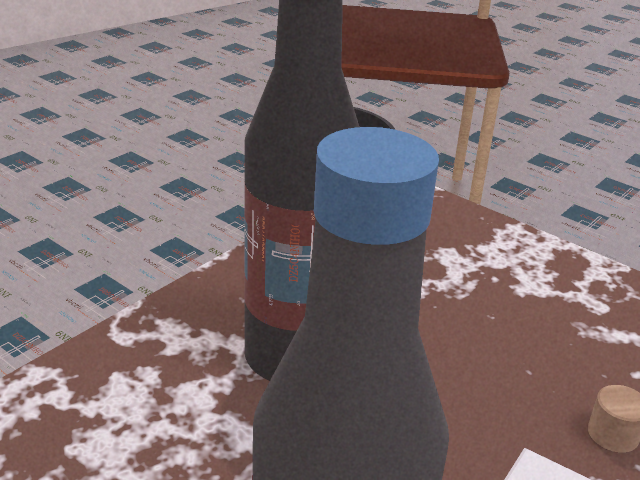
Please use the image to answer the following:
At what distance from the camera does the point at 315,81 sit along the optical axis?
383 millimetres

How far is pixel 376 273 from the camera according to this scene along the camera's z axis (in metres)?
0.21

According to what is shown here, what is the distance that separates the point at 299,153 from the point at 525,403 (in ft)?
0.64

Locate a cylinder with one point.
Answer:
(616, 418)

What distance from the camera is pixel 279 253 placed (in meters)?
0.42

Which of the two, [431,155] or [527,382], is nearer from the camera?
[431,155]

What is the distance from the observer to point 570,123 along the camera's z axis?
268.7 cm

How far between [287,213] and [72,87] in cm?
250.3

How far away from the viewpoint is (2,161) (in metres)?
2.28

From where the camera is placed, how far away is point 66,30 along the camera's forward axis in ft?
10.21

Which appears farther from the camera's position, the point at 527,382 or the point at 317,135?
the point at 527,382

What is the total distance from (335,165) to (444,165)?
7.334 ft

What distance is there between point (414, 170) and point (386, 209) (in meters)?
0.01

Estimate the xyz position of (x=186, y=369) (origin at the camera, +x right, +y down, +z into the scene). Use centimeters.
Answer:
(-7.6, 7.4, 47.4)

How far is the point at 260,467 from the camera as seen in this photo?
24.6cm

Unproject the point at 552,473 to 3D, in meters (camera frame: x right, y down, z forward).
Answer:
(0.091, 0.091, 0.325)

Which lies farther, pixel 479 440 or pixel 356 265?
pixel 479 440

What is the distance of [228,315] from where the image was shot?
517mm
